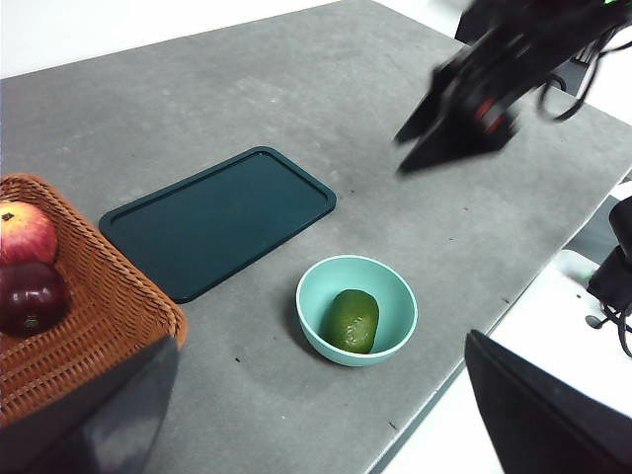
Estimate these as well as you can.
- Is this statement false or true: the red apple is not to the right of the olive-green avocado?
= true
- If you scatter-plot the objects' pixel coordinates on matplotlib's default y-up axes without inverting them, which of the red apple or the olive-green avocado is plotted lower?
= the red apple
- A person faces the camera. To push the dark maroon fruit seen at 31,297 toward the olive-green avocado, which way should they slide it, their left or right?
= left
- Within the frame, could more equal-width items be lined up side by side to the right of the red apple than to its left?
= yes
